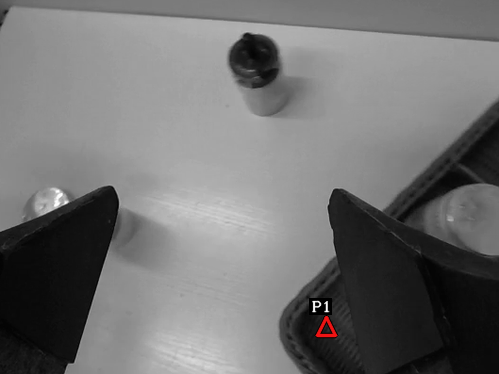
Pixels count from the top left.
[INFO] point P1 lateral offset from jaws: right: 11.1 centimeters
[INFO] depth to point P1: 42.4 centimeters
